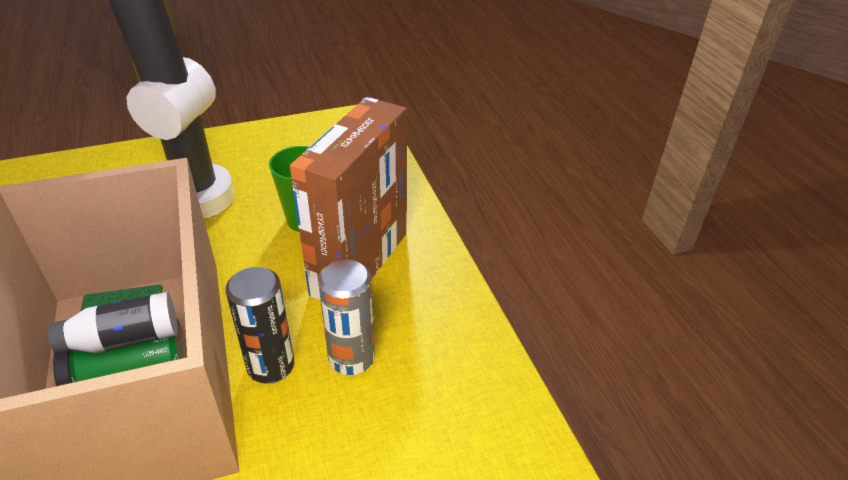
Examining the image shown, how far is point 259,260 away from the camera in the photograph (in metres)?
0.85

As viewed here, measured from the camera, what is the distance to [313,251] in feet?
2.45

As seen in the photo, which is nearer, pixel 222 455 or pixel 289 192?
pixel 222 455

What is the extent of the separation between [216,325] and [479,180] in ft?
5.52

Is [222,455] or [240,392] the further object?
[240,392]

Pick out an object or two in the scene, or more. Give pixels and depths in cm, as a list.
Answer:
- bottle (115,325): 60.7 cm

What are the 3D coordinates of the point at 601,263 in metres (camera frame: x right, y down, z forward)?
(0.544, 0.072, 1.989)

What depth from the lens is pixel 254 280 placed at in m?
0.64

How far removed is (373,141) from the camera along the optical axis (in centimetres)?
71.0

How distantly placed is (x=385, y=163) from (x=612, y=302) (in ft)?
4.22

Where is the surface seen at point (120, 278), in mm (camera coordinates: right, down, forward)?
(-372, 47, 796)

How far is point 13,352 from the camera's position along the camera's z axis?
2.074ft

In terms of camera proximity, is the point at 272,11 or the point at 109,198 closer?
the point at 109,198

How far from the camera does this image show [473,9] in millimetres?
3397

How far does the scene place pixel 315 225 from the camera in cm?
71.7

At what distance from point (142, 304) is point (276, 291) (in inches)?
4.94

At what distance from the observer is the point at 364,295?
643 mm

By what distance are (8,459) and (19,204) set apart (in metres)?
0.29
